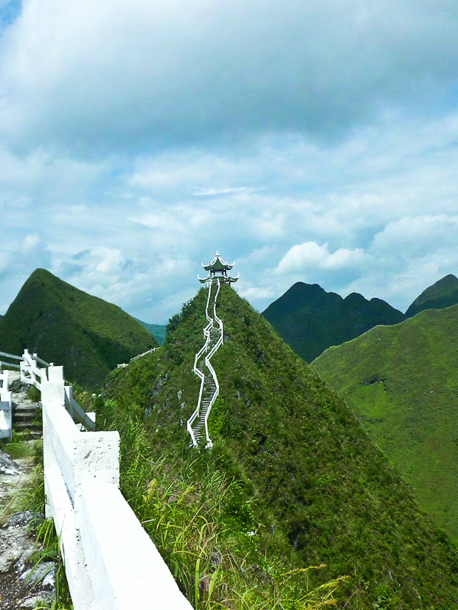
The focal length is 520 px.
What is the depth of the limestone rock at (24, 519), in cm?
451.2
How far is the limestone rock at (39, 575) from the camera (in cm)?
334.8
